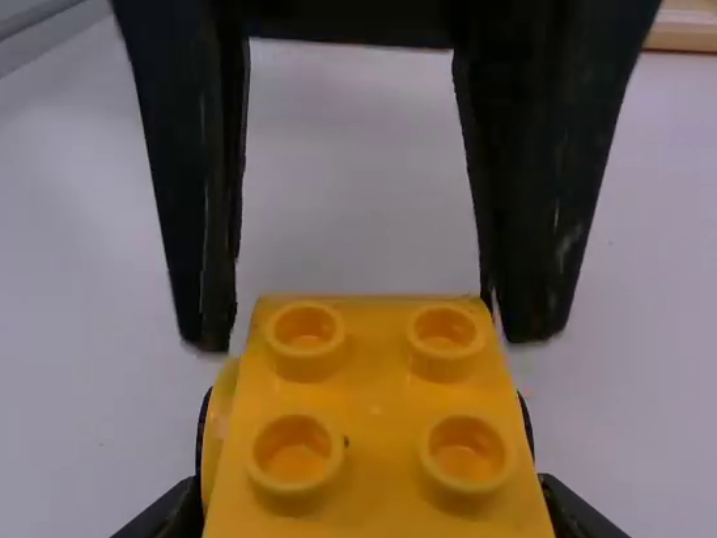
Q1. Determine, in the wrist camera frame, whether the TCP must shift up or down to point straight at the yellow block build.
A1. Up

